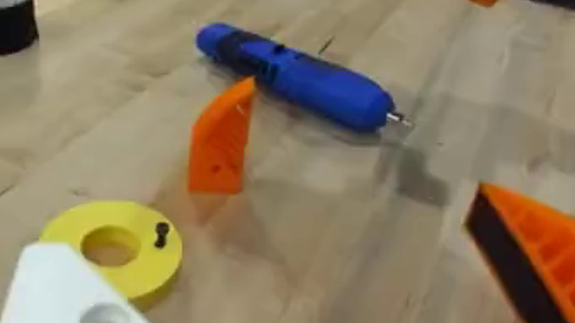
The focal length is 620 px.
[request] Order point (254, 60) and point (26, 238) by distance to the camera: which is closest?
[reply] Point (26, 238)
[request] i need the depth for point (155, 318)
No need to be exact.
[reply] 14 inches
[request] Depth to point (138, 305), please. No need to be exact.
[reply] 14 inches
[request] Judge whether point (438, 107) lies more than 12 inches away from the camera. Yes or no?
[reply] Yes
